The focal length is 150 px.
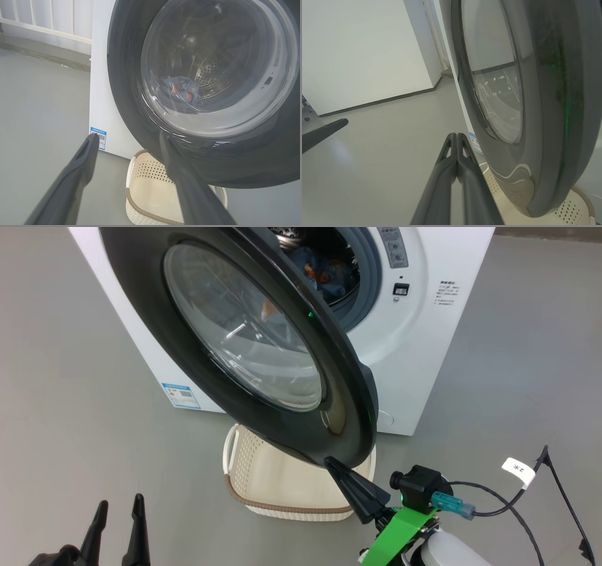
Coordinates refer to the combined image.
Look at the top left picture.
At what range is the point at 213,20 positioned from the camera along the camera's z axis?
0.362m

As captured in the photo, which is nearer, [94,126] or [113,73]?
[113,73]

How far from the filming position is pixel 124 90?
0.427 metres

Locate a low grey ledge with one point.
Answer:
[36, 51]

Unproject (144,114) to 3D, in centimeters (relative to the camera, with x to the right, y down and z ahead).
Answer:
(-1.8, 0.5, 43.5)

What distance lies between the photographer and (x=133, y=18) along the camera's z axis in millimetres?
332

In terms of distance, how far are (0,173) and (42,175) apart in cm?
12.0

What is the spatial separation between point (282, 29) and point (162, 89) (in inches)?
11.70

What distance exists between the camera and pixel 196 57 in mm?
425

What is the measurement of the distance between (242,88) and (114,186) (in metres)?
0.479

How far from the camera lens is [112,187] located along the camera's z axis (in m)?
0.495

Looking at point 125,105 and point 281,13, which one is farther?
point 125,105

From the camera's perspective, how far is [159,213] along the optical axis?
48.3 cm

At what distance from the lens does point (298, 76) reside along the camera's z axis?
335mm

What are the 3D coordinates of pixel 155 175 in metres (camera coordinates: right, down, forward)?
(0.019, 0.234, 0.581)

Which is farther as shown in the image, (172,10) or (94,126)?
(94,126)

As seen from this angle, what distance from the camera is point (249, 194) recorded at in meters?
0.644

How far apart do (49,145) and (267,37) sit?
0.728 meters
